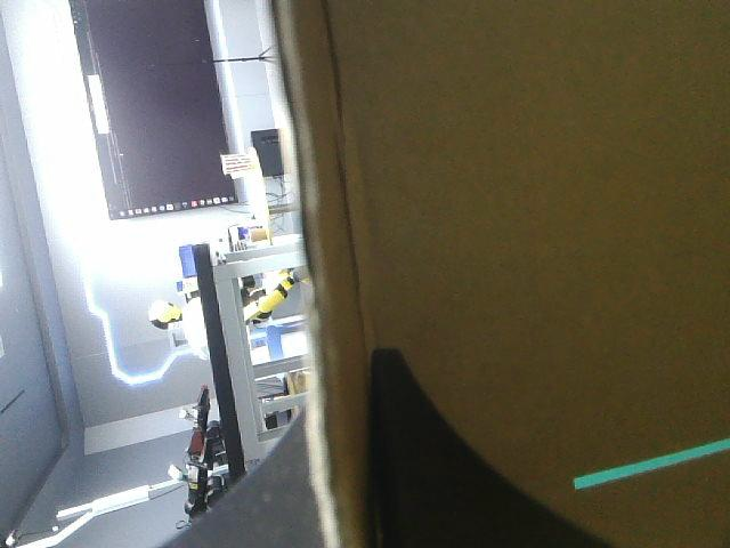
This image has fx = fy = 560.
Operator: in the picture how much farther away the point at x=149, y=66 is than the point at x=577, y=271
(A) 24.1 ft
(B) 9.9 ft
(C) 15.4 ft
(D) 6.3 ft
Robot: C
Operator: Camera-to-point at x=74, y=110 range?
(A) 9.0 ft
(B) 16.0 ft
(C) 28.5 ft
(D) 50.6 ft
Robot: B
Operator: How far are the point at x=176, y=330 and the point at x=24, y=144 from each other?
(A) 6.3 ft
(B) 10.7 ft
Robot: B
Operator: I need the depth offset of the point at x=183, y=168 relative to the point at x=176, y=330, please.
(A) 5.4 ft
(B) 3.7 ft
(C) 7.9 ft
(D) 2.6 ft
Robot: C
